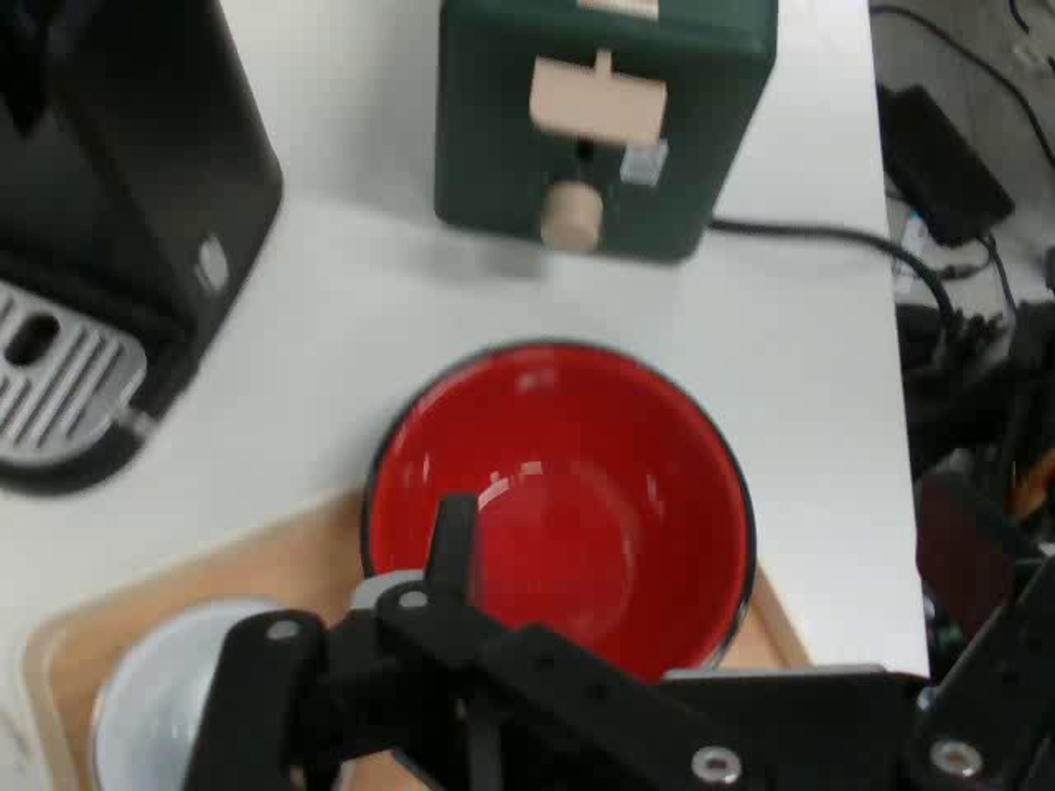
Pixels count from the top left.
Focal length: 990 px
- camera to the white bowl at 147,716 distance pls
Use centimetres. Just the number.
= 37.7
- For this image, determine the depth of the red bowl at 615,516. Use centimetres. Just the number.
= 44.5
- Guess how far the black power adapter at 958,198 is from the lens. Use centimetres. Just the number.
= 117.3
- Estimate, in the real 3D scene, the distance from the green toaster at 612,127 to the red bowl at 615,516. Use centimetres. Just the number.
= 17.2
